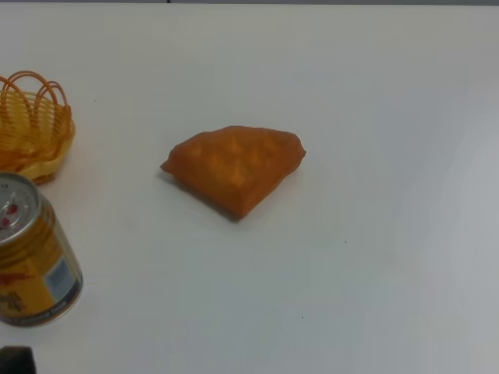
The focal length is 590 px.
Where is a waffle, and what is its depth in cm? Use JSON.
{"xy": [237, 166], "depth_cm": 47.1}
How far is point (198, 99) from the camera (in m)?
0.56
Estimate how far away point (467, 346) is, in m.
0.41
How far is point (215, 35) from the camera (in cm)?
62.3
